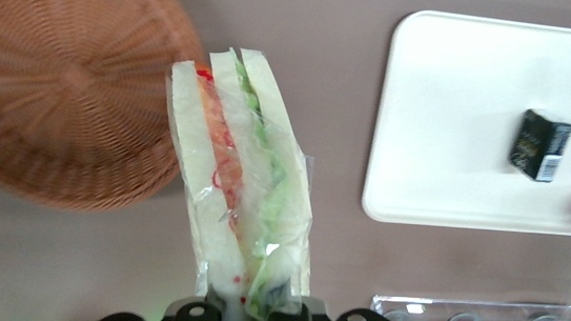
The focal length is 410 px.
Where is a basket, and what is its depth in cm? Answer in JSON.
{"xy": [65, 62], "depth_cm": 43.8}
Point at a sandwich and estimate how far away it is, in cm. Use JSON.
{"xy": [242, 199], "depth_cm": 15.2}
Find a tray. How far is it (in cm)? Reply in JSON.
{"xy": [449, 125], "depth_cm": 49.5}
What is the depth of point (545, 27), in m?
0.45
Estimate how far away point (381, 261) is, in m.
0.57
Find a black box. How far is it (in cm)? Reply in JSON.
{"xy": [541, 145], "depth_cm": 46.0}
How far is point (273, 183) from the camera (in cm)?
15.7
